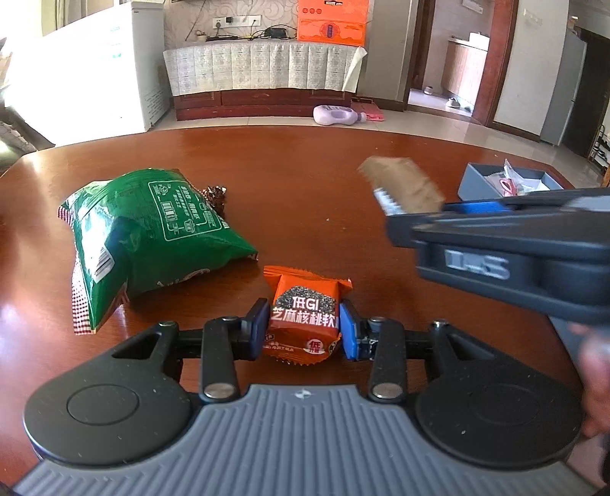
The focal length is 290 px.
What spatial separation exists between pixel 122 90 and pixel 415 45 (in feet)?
7.048

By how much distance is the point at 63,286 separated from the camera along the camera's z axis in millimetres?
170

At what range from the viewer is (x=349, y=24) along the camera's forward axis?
1.346 meters

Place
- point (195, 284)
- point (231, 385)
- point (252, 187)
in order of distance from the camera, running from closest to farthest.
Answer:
point (231, 385) < point (195, 284) < point (252, 187)

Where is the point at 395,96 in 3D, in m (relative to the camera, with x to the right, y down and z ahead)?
(0.748, -1.157, 2.059)

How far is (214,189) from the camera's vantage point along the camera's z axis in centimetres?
25.5

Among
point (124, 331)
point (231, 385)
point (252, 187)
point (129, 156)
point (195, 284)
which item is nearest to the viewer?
point (231, 385)

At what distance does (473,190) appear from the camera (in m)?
0.267

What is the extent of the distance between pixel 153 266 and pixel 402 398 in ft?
0.487

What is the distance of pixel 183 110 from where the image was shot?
5.524ft

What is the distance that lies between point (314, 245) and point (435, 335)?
14.5 centimetres

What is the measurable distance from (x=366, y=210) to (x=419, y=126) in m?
1.959

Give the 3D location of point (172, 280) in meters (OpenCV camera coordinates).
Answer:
(-0.085, 0.028, 0.168)

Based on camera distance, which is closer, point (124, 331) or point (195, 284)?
point (124, 331)

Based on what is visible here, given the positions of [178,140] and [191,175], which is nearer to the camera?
[191,175]

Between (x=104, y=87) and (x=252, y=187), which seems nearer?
(x=252, y=187)

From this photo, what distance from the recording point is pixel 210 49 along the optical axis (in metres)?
1.407

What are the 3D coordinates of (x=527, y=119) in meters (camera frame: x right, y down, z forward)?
(2.419, -1.272, 2.191)

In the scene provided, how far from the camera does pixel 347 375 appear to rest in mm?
140

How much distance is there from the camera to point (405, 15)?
5.174 feet

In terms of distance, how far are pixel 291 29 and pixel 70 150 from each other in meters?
1.953

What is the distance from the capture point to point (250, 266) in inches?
8.05

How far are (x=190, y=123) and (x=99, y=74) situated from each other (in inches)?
29.16
